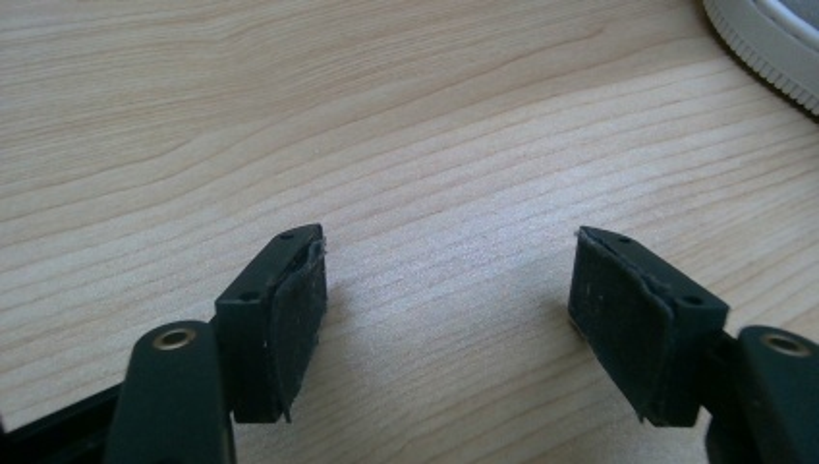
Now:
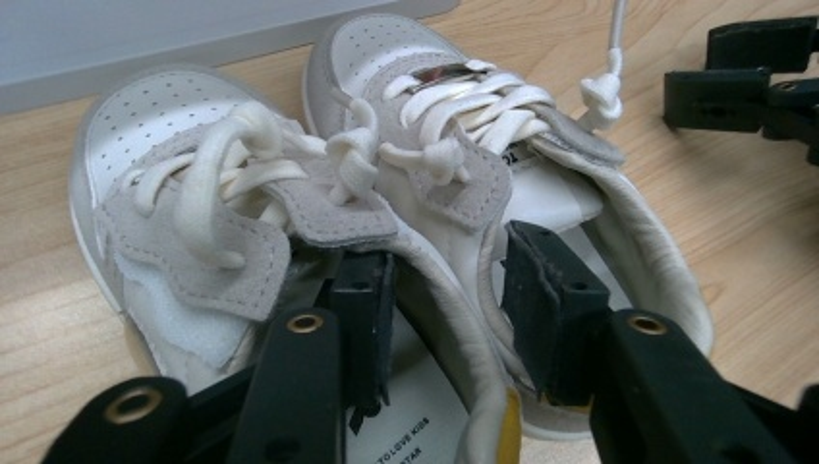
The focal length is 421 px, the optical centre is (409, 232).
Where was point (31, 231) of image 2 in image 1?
[639, 31]
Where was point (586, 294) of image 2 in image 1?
on the gripper
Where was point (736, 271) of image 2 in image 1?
out of view
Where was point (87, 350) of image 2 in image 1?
[738, 106]
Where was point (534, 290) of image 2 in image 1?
on the gripper
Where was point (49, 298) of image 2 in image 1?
[682, 72]
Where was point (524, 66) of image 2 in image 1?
out of view
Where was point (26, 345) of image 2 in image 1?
[686, 99]
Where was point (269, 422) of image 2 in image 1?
on the gripper
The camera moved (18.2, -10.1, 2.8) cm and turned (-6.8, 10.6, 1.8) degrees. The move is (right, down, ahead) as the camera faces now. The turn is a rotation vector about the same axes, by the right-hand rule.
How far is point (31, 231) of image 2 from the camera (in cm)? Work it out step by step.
In image 1: (639, 31)
Lens distortion: small
With the camera's turn undone = (639, 31) rotated by (6.8, -10.6, -1.8) degrees = (550, -21)
Shift in x = 550 - 31 = 519 px
Pixels from centre = 550 - 409 = 141 px
Depth = (focal length × move right - pixels from centre × move ahead) / shift = (421 × 18.2 - 141 × 2.8) / 519 = (7662.2 - 394.8) / 519 = 7267.4 / 519 = 14.0 cm
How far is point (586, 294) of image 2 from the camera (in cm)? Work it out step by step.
In image 1: it moves with the camera, so can't triangulate
Estimated depth ≈ 7.1 cm
